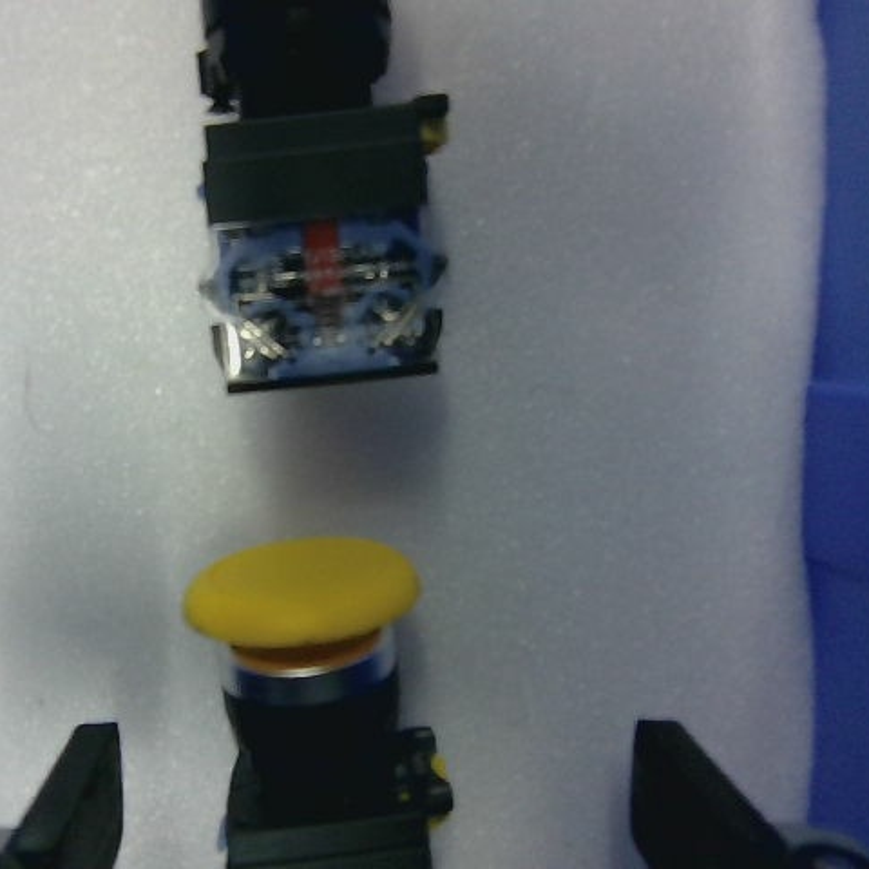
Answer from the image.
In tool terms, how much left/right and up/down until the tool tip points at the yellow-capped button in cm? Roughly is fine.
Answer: 1 centimeter to the left and 4 centimeters up
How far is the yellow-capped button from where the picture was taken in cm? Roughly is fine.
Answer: ~13 centimeters
